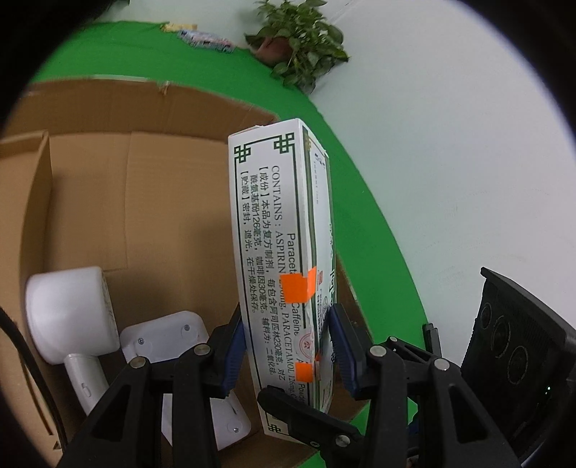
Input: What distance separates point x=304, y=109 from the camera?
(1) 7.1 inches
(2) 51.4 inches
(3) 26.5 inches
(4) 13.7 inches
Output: 3
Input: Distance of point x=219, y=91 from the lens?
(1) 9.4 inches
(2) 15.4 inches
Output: 2
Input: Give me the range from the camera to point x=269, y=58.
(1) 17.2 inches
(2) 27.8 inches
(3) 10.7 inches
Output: 2
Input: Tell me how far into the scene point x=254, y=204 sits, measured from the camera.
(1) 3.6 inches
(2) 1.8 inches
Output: 1
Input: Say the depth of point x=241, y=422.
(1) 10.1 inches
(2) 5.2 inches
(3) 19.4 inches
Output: 2
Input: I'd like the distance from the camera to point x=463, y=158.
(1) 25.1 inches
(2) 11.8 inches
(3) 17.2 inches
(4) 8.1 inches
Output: 3
